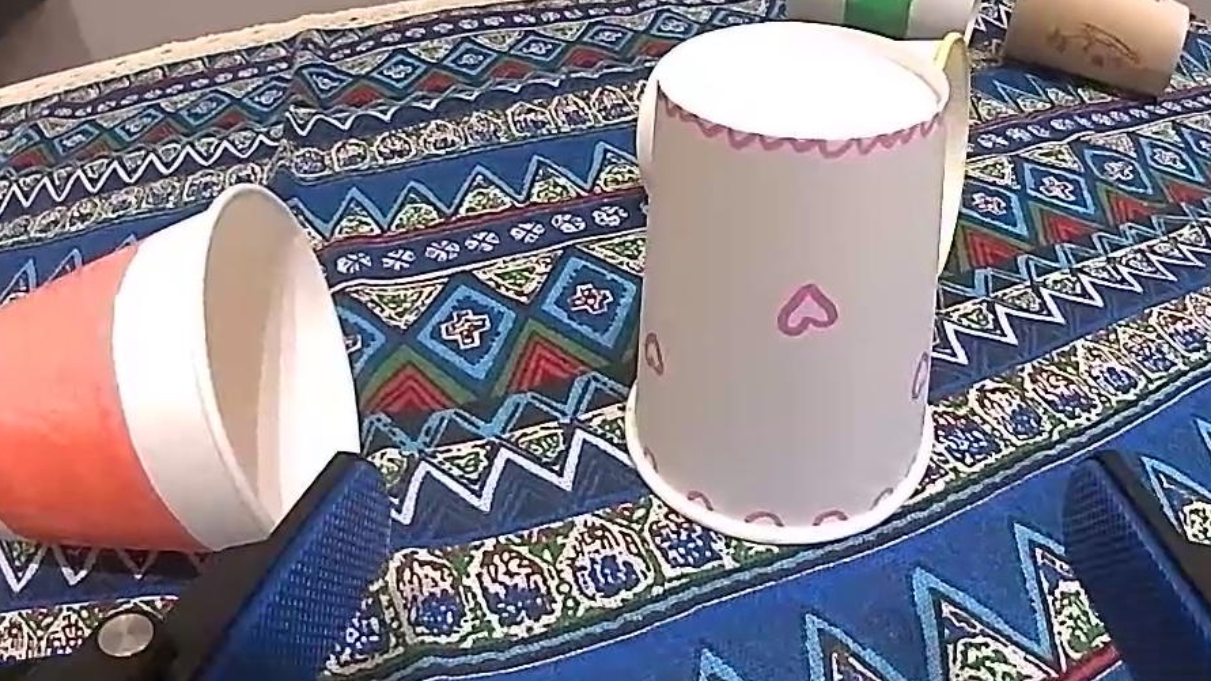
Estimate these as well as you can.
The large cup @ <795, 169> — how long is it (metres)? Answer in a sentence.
The estimate for the length of the large cup @ <795, 169> is 0.107 m.
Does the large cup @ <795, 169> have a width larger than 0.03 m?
Yep
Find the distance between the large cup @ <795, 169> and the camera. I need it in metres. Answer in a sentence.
Along the camera's viewing axis, the large cup @ <795, 169> is 0.131 m out.
